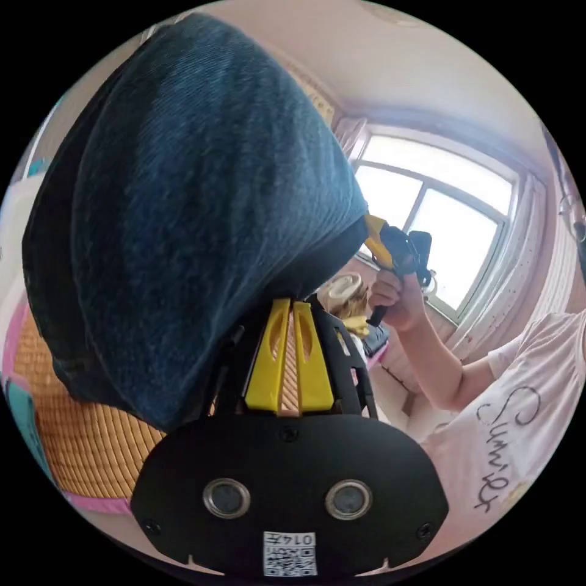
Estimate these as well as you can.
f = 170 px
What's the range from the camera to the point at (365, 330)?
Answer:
101.2 centimeters.
